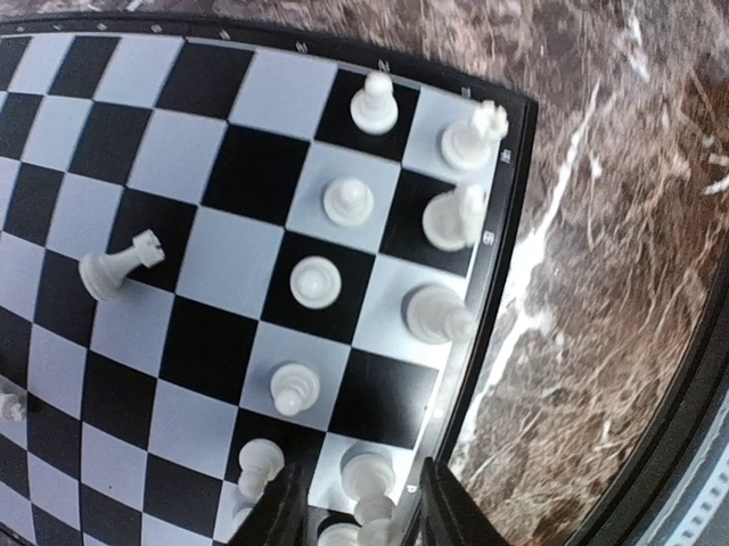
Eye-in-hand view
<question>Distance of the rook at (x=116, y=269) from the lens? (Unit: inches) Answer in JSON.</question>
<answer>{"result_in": 4.5}</answer>
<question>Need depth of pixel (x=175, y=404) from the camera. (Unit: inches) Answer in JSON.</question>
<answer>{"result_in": 4.9}</answer>
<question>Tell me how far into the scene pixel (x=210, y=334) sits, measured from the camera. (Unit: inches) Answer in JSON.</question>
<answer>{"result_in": 4.9}</answer>
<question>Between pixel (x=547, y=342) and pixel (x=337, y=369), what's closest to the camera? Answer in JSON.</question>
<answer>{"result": "pixel (x=337, y=369)"}</answer>
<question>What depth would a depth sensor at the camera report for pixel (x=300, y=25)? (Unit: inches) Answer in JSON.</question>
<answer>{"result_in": 5.7}</answer>
